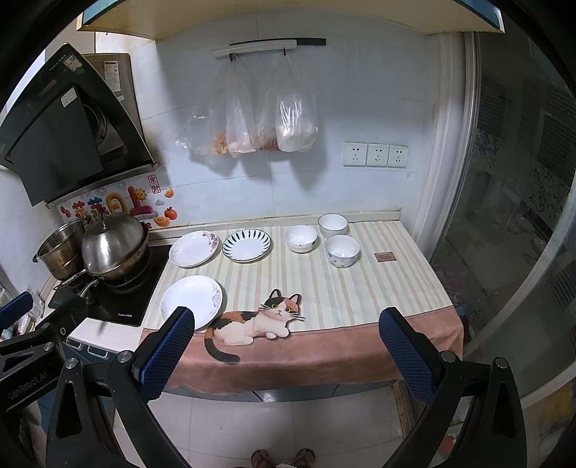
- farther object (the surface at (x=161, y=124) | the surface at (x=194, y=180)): The surface at (x=194, y=180).
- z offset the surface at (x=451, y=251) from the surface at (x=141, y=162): 11.1 centimetres.
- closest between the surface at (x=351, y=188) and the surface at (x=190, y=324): The surface at (x=190, y=324).
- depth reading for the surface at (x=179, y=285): 66.6 centimetres.
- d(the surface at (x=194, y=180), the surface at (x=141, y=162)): 21.8 centimetres.
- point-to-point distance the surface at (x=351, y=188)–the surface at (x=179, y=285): 70.7 centimetres.
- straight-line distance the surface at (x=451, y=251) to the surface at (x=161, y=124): 119.0 centimetres.
